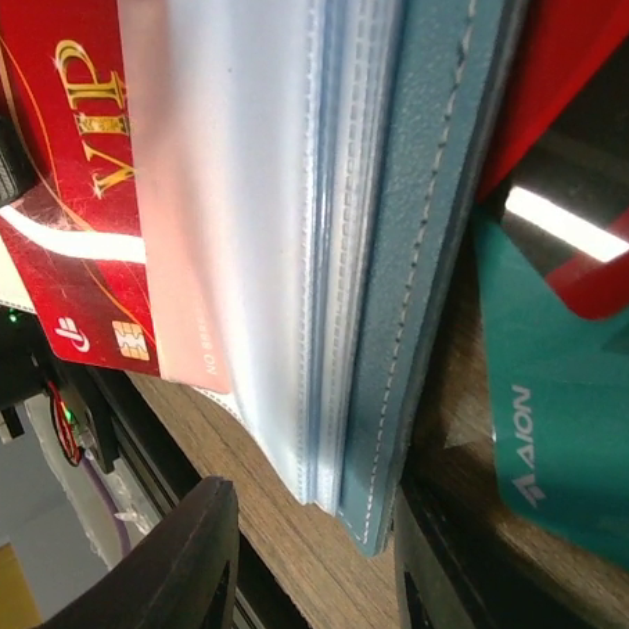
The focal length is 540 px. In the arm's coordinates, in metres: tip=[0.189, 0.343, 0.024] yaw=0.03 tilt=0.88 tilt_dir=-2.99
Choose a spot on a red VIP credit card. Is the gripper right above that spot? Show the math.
Red VIP credit card: pixel (27, 53)
Where the gripper would land: (332, 498)
Offset right in the image ≈ -0.064 m
Offset up in the image ≈ 0.070 m
Image right, in the arm's axes = (cos(yaw), sin(yaw)) = (cos(0.03), sin(0.03)) = (1.000, 0.030)
Image up, in the arm's axes = (-sin(yaw), cos(yaw)) = (-0.030, 1.000)
Move = offset right × image right + offset up × image up = -0.064 × (1.000, 0.030) + 0.070 × (-0.030, 1.000) = (-0.066, 0.068) m
Goal = tip + move = (0.189, 0.343) + (-0.066, 0.068) = (0.123, 0.411) m
Length of the move = √((-0.066)² + 0.068²) = 0.095 m
Lined up (within 0.02 m)? 0.095 ≥ 0.02, so no
